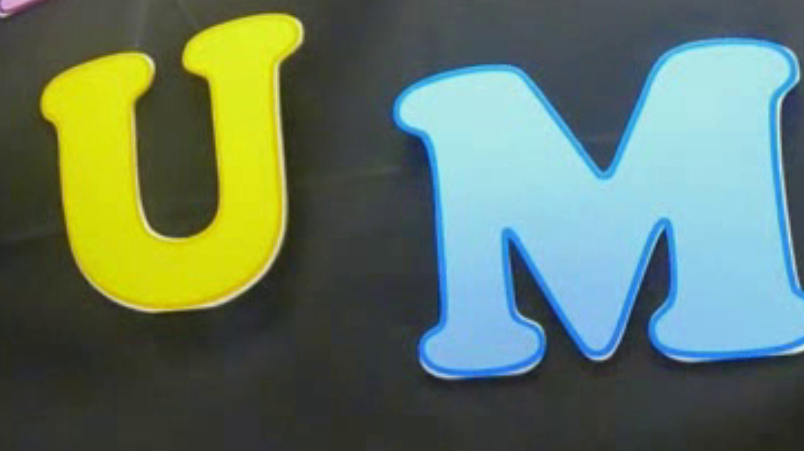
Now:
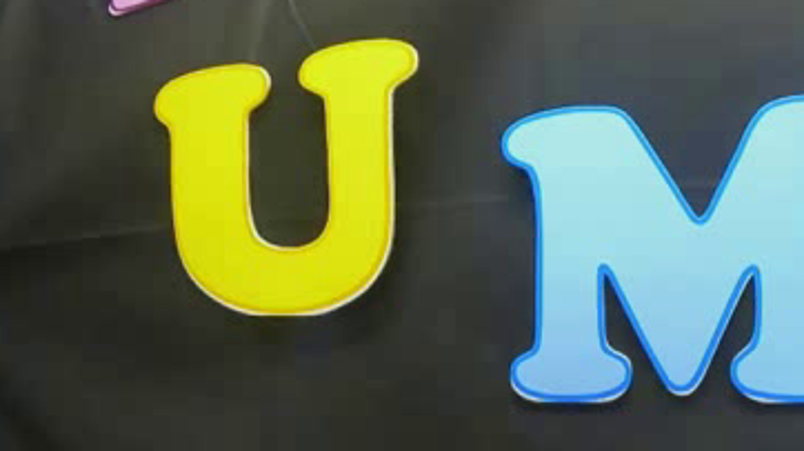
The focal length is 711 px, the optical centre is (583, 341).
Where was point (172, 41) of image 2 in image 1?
[59, 37]
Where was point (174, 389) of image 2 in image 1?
[81, 396]
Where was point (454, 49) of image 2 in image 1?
[341, 21]
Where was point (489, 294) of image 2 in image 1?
[392, 270]
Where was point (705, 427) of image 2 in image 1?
[627, 393]
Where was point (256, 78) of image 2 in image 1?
[140, 66]
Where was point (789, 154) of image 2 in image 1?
[694, 101]
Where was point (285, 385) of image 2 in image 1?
[190, 383]
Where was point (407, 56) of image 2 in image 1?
[292, 30]
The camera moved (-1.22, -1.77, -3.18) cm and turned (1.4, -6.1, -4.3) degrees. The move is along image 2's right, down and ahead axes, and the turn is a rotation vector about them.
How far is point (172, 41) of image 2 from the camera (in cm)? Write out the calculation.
Same point in image 1: (59, 37)
Lens distortion: too large to triangulate
Depth by eye ≈ 68.0 cm
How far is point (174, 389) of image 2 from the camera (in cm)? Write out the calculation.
Same point in image 1: (81, 396)
Lens distortion: too large to triangulate
Depth by eye ≈ 71.6 cm
